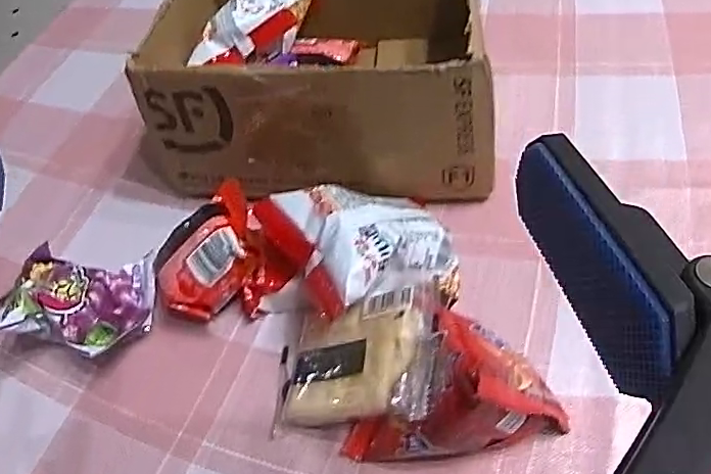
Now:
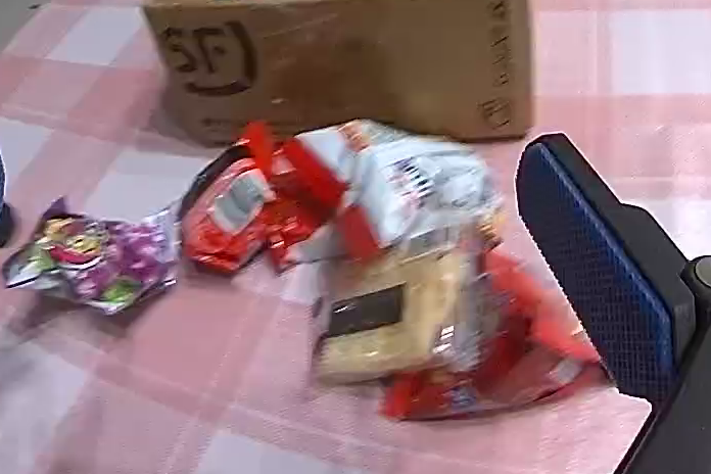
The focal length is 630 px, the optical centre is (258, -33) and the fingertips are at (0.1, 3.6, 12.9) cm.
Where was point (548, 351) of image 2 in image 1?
[493, 406]
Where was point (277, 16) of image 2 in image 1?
[252, 85]
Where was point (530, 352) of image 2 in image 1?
[477, 406]
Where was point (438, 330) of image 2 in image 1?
[395, 382]
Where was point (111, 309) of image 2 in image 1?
[92, 352]
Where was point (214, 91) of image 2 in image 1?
[191, 148]
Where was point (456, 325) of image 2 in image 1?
[411, 378]
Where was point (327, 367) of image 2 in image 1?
[293, 410]
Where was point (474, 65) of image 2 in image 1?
[438, 134]
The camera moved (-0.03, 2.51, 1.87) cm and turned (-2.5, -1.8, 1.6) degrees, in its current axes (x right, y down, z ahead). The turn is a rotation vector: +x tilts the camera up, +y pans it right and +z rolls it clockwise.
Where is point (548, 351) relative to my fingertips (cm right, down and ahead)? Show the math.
In image 1: (493, 406)
Lens distortion: significant, but it mostly cancels in the depth
Corrected for the turn = (493, 406) rotated by (2.5, 1.8, -1.6) degrees = (520, 365)
Disparity in x = 520 - 548 = -28 px
Pixels from centre = 520 - 258 = 262 px
Depth = (focal length * move right - pixels from centre * move ahead) / disparity = (630 * (-0.03) - 262 * 1.87) / (-28) = (-18.9 - 489.94) / (-28) = -508.84 / (-28) = 18.2 cm
Right of the camera ~ 10.7 cm
Down from the camera ~ 14.2 cm
From the fingertips = (right, down, depth) - fingertips = (10.7, 14.2, 18.2) - (0.1, 3.6, 12.9) = (10.6, 10.6, 5.3) cm
Would closing now pinch that exact spot? no
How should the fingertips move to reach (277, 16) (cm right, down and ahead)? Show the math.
In image 1: (252, 85)
Lens distortion: small
Corrected for the turn = (252, 85) rotated by (2.5, 1.8, -1.6) degrees = (275, 57)
Disparity in y = 57 - 16 = 41 px
Pixels from centre = 57 - (-33) = 90 px
Depth = (focal length * move down - pixels from centre * move ahead) / disparity = (630 * 2.51 - 90 * 1.87) / 41 = (1581.3 - 168.3) / 41 = 1413 / 41 = 34.5 cm
Right of the camera = (x - centre x) * depth / focal length = (277 - 258) * 34.5 / 630 = 1.0 cm
Down from the camera = (y - centre y) * depth / focal length = (16 - (-33)) * 34.5 / 630 = 2.7 cm
From the fingertips = (right, down, depth) - fingertips = (1.0, 2.7, 34.5) - (0.1, 3.6, 12.9) = (0.9, -0.9, 21.6) cm
Would closing now pinch that exact spot? no
